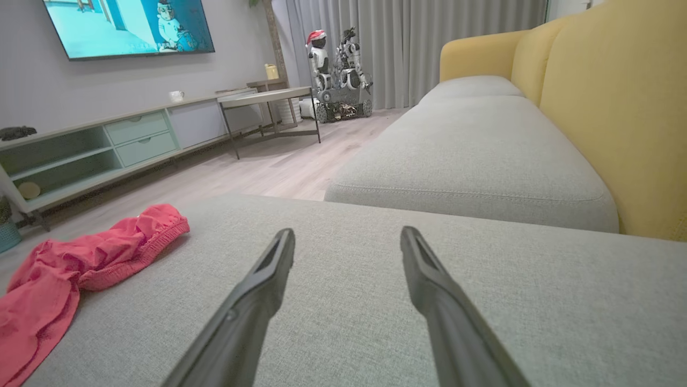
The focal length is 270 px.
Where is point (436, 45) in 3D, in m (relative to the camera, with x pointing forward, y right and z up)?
(3.069, 1.082, 1.983)

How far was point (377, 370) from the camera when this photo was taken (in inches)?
6.84

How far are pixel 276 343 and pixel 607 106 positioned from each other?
0.771 meters

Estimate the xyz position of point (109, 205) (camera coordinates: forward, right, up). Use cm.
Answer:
(165.9, -150.8, 6.0)

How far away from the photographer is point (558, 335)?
175 mm

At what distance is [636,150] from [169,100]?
2808mm

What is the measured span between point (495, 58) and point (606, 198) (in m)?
2.332

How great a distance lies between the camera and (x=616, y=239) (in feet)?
0.885

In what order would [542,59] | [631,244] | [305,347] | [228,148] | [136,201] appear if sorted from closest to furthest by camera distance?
[305,347]
[631,244]
[542,59]
[136,201]
[228,148]

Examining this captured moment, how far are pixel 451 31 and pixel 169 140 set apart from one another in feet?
10.209

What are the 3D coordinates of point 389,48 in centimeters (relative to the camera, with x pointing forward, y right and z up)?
(326.3, 56.5, 207.4)

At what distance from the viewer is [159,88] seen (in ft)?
7.005

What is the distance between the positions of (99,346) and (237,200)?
12.41 inches

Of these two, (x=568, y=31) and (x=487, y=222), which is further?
(x=568, y=31)

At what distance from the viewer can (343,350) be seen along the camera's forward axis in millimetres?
190

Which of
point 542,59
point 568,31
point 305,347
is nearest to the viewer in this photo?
point 305,347

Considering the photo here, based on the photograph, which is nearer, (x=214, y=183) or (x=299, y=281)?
(x=299, y=281)

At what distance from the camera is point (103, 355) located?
0.721 feet

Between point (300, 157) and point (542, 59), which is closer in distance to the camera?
point (542, 59)

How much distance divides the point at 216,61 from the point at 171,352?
308.9 centimetres

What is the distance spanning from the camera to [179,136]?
2.059 m

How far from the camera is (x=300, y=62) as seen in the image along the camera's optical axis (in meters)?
3.630

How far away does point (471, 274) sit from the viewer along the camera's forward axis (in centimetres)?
23.8
